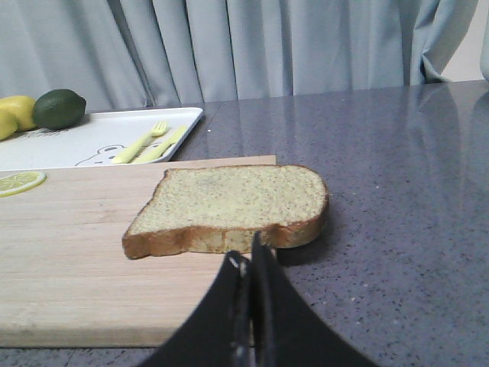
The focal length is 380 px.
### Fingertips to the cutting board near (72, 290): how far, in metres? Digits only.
0.165

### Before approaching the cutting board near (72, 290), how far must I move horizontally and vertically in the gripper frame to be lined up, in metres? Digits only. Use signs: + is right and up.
-0.109, -0.079

